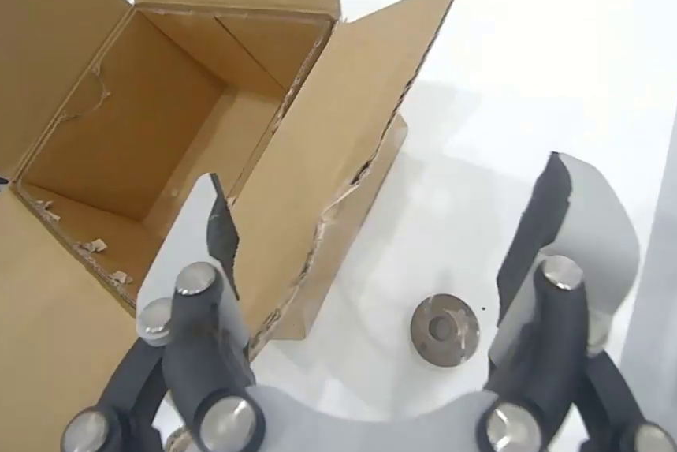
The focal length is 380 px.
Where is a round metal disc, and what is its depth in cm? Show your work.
Location: (444, 325)
Opposite edges: (444, 294), (444, 367)
Apparent size = 367 - 294 = 73 px
True size ~ 5.5 cm
Depth = focal length * true size / apparent size = 380 * 5.5 / 73 = 28.6 cm
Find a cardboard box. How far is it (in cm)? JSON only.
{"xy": [178, 59], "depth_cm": 45.6}
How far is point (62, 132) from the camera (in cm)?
38.6
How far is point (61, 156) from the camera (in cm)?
38.8
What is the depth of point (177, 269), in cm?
9.0
